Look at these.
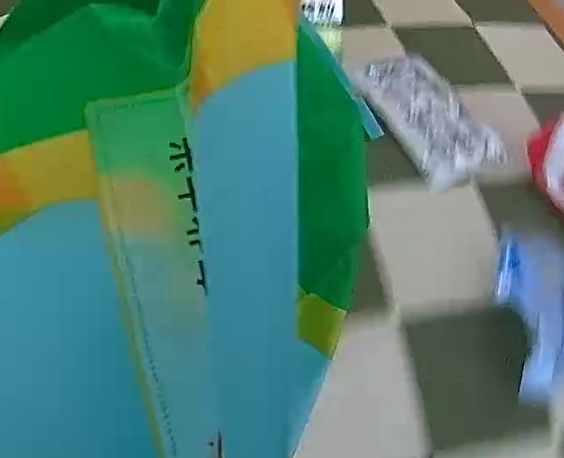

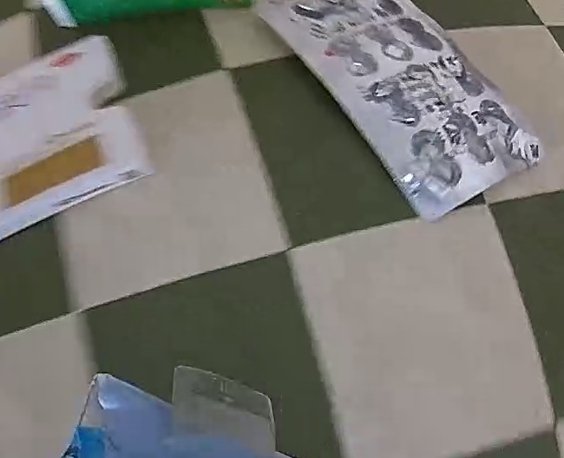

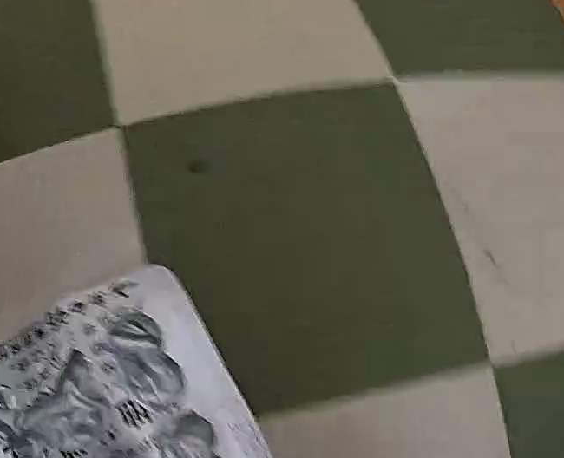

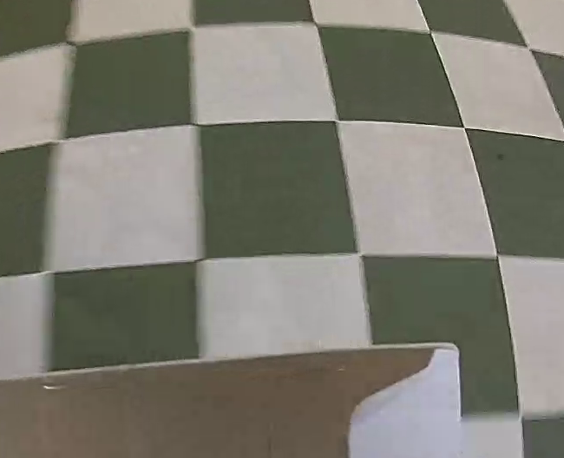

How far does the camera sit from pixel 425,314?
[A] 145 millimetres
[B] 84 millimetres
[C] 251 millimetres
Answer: C
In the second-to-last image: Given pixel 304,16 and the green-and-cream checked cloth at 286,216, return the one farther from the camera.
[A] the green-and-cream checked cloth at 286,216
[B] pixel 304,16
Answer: B
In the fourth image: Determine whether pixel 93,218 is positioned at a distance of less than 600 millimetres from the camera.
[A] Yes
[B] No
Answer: A
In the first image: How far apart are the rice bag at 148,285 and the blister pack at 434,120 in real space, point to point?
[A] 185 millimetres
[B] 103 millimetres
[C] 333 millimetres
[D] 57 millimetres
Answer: C
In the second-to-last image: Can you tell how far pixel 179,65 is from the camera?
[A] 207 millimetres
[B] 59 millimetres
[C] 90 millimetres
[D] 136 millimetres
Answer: D
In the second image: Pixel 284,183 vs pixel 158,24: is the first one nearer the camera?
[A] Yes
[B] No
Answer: A
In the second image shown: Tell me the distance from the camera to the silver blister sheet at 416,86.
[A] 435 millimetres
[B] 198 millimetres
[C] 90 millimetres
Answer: B
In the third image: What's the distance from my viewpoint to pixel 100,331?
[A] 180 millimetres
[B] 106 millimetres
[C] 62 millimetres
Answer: B
